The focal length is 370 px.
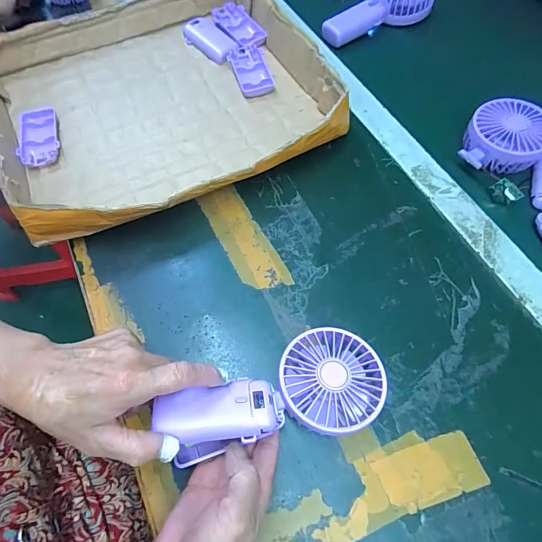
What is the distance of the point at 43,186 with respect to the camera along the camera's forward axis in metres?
0.446

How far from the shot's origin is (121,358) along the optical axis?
0.243 metres

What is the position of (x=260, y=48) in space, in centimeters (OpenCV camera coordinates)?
(-1.8, -33.1, 55.9)

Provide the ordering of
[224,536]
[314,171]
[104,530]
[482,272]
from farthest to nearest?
[314,171] > [482,272] > [104,530] > [224,536]

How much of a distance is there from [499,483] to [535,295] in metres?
0.184

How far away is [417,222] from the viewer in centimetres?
43.1

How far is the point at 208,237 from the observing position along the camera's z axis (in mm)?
418

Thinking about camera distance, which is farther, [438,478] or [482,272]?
[482,272]

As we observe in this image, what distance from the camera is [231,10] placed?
598 mm

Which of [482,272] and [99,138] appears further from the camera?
[99,138]

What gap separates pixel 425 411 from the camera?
0.334 m

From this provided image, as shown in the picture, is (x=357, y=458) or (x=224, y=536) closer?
(x=224, y=536)

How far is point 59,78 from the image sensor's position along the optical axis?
541 millimetres

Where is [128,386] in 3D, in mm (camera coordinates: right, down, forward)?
(-94, 75, 231)

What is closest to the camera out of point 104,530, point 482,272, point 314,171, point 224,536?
point 224,536

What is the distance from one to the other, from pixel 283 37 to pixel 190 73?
0.477 feet

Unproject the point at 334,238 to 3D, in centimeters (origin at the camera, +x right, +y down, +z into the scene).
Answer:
(6.9, -3.6, 41.9)

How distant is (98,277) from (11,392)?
0.177 meters

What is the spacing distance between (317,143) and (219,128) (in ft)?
0.463

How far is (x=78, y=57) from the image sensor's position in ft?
1.810

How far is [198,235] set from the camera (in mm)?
420

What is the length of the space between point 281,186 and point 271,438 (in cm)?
28.8

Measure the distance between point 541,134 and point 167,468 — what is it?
0.531 m
